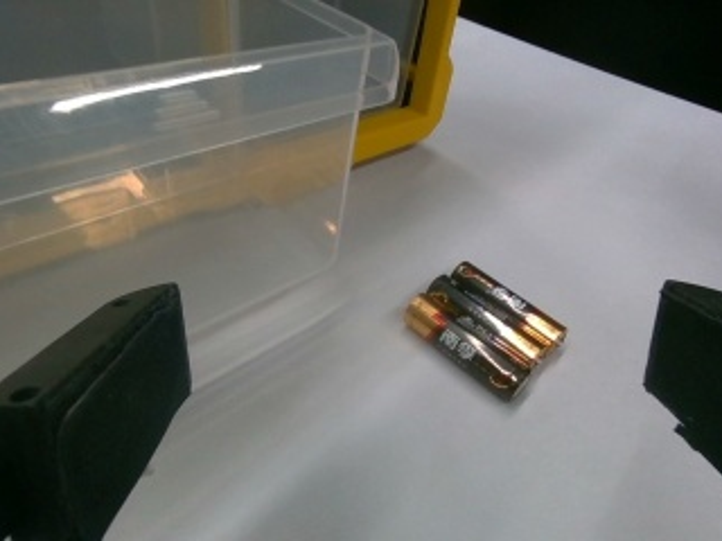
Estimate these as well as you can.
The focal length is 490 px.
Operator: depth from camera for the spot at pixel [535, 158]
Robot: 31.5cm
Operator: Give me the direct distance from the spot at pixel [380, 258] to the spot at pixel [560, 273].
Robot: 8.7cm
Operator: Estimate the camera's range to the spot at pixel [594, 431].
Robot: 16.8cm
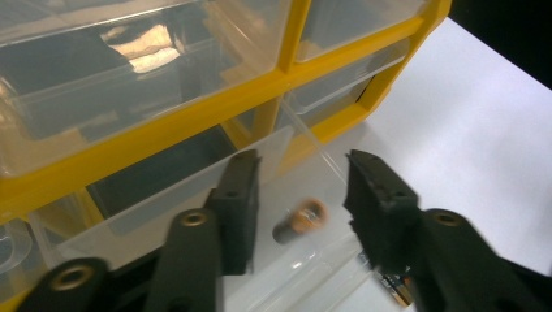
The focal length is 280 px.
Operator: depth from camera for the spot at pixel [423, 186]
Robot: 27.1cm
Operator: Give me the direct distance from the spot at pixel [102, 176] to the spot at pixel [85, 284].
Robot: 6.6cm
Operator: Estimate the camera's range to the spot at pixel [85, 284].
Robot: 5.4cm
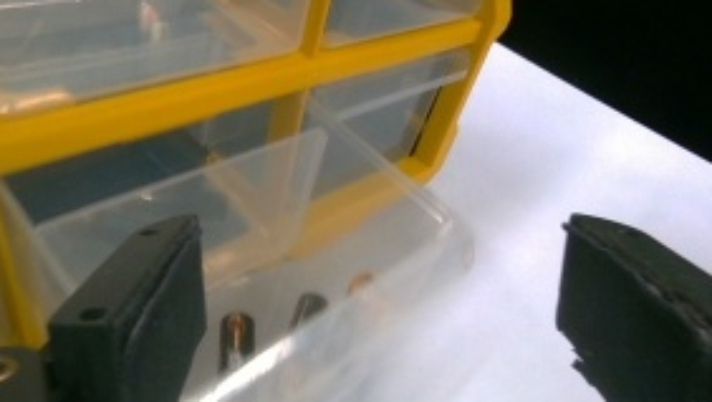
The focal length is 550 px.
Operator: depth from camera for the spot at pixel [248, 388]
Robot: 12.4cm
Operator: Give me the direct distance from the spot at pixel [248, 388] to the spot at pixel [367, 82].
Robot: 16.3cm
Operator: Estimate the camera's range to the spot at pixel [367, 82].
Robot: 25.2cm
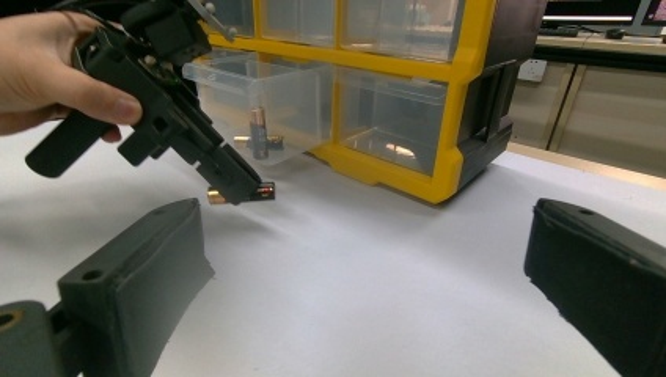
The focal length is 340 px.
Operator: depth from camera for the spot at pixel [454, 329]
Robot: 18.9cm
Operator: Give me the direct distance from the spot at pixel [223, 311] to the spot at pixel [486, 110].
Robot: 26.2cm
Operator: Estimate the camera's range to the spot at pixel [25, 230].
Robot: 26.7cm
